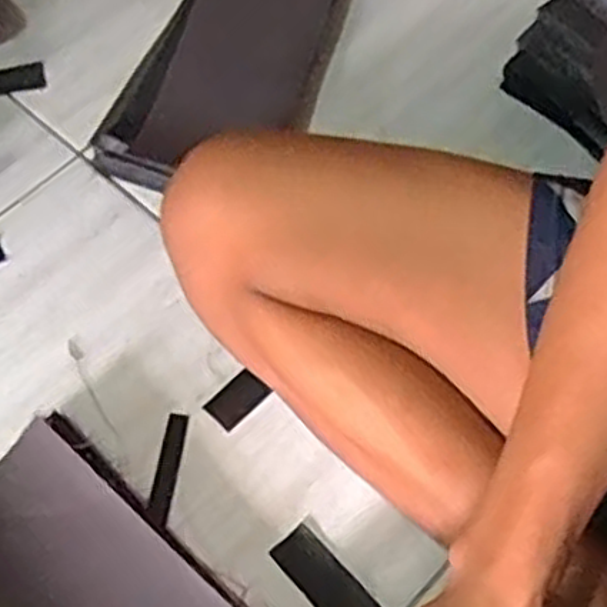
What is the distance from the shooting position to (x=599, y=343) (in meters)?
0.388

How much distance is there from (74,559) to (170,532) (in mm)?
59

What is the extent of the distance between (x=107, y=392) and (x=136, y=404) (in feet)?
0.068

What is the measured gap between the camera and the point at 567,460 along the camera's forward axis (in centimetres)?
38.0

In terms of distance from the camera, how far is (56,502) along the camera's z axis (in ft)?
1.800

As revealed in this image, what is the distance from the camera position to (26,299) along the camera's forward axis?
2.049ft

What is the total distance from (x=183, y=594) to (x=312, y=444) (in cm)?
12.4

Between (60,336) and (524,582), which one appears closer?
(524,582)

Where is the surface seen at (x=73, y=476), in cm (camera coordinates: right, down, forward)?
(-14.2, 10.7, 55.4)

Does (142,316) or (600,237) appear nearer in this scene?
(600,237)

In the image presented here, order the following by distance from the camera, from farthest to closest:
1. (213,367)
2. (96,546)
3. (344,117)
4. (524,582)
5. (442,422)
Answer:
(344,117)
(213,367)
(96,546)
(442,422)
(524,582)

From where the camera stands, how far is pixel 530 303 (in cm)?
48.6

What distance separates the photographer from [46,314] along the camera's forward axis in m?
0.618

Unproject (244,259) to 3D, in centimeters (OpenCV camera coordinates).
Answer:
(-3.3, -2.4, 51.2)

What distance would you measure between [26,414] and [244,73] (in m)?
0.313

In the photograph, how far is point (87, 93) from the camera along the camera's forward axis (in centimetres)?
71.6

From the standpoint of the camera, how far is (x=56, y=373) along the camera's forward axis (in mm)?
598

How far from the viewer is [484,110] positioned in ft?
2.331

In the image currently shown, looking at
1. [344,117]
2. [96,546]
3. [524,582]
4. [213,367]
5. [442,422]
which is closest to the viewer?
[524,582]

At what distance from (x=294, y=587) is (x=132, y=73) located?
405 millimetres

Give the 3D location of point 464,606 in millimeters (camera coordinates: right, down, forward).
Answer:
(69, 130, 374)

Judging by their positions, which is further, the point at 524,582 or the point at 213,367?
the point at 213,367

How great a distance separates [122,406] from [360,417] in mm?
167
